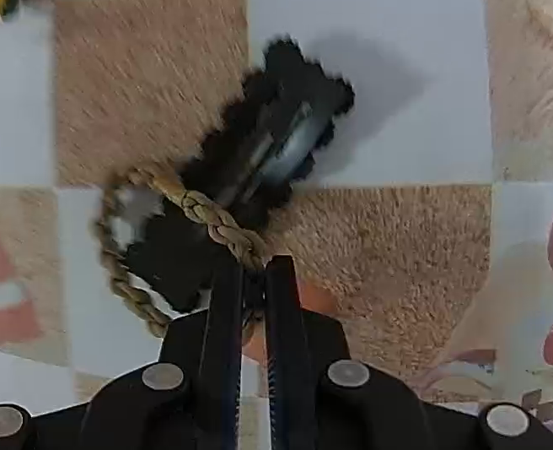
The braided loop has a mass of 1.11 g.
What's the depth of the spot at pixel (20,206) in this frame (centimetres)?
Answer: 16.4
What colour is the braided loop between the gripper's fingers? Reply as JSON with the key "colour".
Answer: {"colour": "gold"}
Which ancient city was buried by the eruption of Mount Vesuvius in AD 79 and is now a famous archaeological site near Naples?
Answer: The city was Pompeii.
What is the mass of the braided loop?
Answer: 1.11 g
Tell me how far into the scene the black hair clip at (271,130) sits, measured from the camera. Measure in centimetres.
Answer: 13.2
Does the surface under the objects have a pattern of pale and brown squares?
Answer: Yes, the surface has pale and brown squares.
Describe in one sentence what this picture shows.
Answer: A black gripper is at a braided gold loop, with a dark scalloped-edged object lying on a surface patterned with pale and brown squares.
